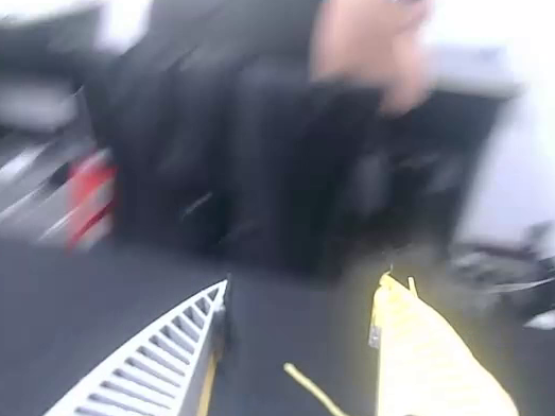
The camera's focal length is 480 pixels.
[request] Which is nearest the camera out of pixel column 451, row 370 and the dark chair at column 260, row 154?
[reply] Between the dark chair at column 260, row 154 and pixel column 451, row 370, the nearer to the camera turns out to be pixel column 451, row 370.
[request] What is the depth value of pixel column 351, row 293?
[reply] Seen from the camera, pixel column 351, row 293 lies at a depth of 547 millimetres.
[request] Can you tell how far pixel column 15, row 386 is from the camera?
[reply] The range from the camera to pixel column 15, row 386 is 422 millimetres.
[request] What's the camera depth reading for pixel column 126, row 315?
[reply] Relative to the camera, pixel column 126, row 315 sits at a depth of 498 millimetres.
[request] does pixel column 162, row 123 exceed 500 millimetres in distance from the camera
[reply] yes
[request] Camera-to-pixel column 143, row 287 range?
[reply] Pixel column 143, row 287 appears at a camera distance of 540 millimetres.
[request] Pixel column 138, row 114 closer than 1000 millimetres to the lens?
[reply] yes
